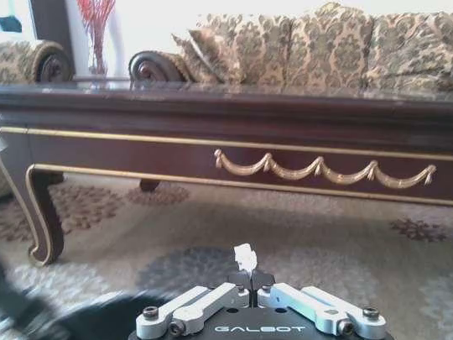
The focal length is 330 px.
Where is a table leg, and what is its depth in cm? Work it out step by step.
Pixel: (28, 182)
Endpoints: (16, 133), (55, 258)
Span in pixels = √((55 − 16)² + (258 − 133)²) = 131 px
Actual span ≈ 37.2 cm
Distance = focal length × actual span ÷ span in pixels = 330 × 37.2 ÷ 131 = 93.7 cm
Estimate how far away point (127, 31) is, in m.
2.67
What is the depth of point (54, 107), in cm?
76.4
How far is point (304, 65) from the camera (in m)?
2.19
